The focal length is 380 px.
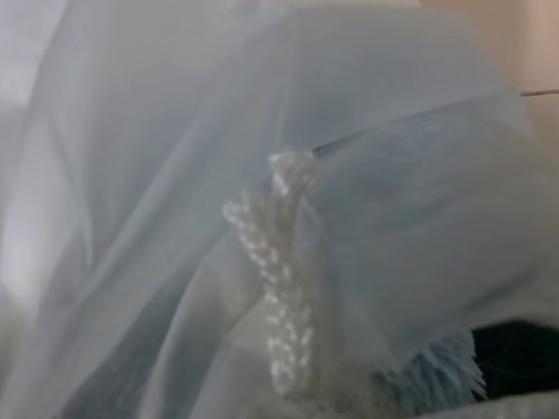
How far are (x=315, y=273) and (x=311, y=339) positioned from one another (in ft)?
0.07

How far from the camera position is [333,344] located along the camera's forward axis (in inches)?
3.47

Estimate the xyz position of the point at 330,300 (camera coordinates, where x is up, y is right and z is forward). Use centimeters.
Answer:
(-2.3, 1.3, 9.6)

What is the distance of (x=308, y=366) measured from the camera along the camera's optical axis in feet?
0.26

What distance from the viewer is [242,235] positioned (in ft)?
0.32

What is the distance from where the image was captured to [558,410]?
74mm

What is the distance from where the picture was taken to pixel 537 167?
4.90 inches

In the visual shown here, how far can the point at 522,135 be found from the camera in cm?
13.1

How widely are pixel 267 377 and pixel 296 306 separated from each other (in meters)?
0.02

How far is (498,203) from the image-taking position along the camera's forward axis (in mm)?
117

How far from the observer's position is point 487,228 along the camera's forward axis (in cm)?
11.1

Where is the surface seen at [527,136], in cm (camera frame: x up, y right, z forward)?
(2.5, 8.7, 13.1)

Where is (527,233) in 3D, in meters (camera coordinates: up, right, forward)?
(-0.007, 0.075, 0.112)

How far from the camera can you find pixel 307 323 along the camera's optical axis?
0.08 meters

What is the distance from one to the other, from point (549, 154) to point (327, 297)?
95 millimetres
